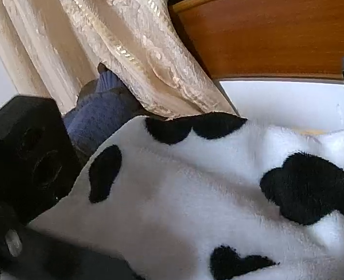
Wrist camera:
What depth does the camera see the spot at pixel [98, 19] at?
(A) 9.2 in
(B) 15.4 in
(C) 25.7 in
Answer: (B)
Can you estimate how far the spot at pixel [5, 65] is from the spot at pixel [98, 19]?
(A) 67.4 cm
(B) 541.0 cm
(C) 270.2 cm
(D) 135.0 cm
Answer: (A)
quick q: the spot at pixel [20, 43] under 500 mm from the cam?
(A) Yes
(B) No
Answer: (B)
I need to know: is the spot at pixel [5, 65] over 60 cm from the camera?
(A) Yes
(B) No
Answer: (A)
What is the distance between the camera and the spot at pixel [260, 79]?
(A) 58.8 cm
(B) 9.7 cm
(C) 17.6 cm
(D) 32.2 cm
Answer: (D)
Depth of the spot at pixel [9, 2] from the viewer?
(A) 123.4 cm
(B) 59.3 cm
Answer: (B)
